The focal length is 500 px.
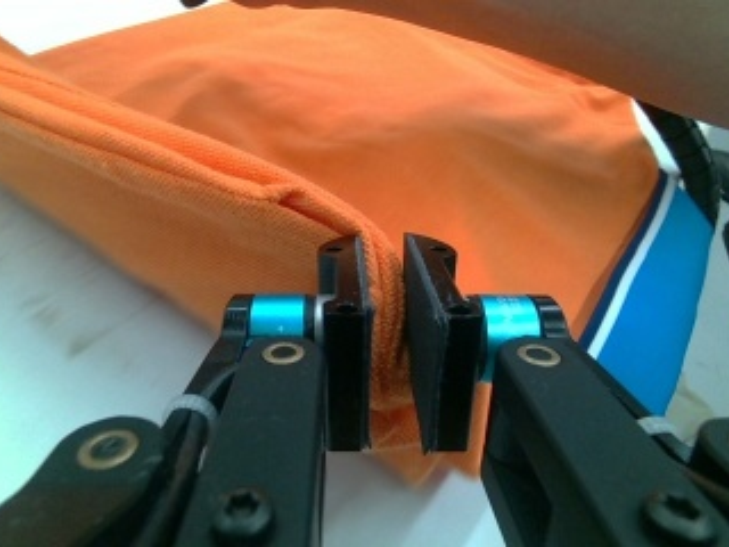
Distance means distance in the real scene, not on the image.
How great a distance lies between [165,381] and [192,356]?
0.49 inches

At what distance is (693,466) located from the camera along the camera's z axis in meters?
0.06

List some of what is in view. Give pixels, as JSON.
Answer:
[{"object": "blue-and-white band", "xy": [659, 308]}]

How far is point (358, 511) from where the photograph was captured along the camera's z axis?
144 mm

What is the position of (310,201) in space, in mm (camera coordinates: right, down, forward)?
(-13, -17, 114)

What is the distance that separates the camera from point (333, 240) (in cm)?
11.2

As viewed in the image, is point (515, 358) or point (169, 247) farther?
point (169, 247)

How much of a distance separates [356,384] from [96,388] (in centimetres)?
10.5

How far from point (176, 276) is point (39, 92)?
6.8cm

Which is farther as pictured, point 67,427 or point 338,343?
point 67,427

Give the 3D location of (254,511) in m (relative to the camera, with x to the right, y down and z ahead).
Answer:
(-0.011, 0.023, 0.047)

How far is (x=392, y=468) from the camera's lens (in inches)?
6.05

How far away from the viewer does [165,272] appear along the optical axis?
169 millimetres

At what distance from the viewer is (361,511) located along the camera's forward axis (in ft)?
0.47

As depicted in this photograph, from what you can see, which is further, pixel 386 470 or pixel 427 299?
pixel 386 470

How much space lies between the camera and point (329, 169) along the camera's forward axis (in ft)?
0.76

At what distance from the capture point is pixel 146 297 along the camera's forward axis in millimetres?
176

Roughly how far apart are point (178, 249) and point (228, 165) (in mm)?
54
